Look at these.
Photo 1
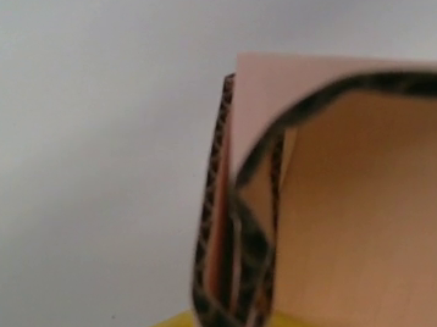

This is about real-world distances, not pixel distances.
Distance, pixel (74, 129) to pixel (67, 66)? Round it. approx. 4 centimeters
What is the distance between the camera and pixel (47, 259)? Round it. approx. 16 centimeters
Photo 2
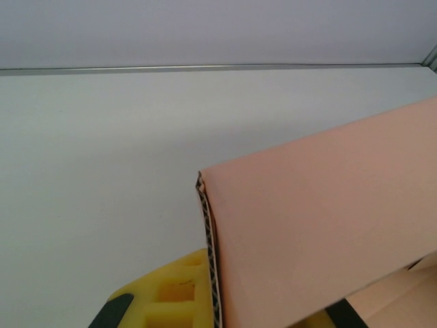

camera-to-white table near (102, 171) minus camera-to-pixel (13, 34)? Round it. approx. -9 centimeters
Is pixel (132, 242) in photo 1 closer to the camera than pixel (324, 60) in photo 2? yes
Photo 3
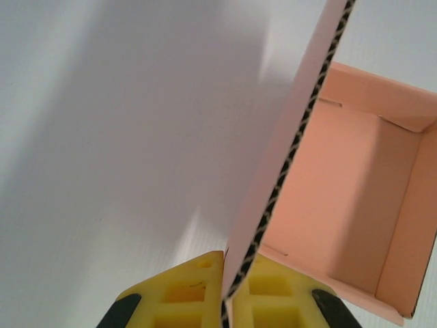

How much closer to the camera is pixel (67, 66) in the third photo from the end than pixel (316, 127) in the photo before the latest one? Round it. 21 centimeters
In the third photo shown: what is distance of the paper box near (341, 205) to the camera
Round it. approx. 21 centimeters
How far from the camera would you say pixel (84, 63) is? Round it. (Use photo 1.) approx. 23 centimeters
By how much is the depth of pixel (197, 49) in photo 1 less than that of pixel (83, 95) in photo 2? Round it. 18 centimeters
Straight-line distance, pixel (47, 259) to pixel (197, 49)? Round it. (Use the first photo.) approx. 12 centimeters
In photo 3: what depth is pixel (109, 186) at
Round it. approx. 20 centimeters
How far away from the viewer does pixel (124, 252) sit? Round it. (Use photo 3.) approx. 19 centimeters
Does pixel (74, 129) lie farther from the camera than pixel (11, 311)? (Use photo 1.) yes
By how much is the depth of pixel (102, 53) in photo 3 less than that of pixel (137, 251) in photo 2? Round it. 6 centimeters
